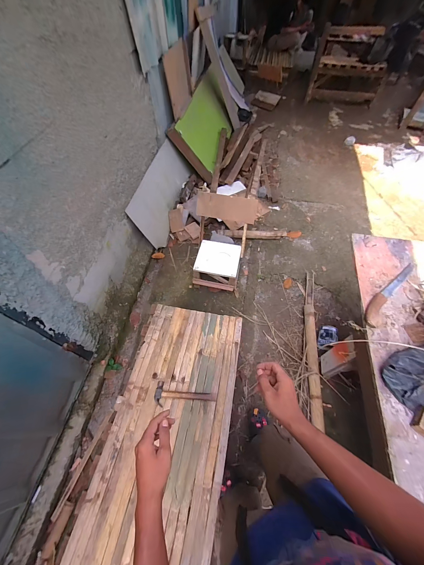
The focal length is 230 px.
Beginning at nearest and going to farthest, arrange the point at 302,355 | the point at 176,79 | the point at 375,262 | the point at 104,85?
the point at 375,262, the point at 104,85, the point at 302,355, the point at 176,79

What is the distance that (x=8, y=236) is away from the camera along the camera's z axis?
2.519 ft

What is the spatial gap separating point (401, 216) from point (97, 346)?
262.9 cm

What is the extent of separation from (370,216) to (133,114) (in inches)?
82.79

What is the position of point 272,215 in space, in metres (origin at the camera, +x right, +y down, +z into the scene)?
(0.550, -0.609, 2.071)

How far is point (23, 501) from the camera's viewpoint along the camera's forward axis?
944 mm

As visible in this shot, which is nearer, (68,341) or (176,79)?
(68,341)

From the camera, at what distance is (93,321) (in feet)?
4.29

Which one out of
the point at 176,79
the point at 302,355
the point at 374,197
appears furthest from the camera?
the point at 374,197

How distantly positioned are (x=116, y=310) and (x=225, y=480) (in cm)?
112.1

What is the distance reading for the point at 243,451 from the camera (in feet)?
3.80

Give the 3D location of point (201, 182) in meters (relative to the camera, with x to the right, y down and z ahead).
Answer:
(-0.099, -0.957, 2.178)

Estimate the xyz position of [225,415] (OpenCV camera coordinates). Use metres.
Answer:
(0.054, 0.519, 0.888)

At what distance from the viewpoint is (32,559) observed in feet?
3.16

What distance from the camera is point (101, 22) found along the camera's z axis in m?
1.03

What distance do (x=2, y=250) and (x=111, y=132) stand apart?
878mm

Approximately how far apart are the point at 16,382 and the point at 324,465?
106.7 cm

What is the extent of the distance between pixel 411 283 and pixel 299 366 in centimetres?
74.3

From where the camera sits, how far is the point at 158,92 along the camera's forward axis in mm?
1676

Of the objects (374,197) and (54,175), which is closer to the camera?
(54,175)

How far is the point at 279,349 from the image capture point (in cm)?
144.7

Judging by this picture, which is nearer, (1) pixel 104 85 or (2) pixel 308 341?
(1) pixel 104 85

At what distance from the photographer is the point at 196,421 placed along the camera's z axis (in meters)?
0.88
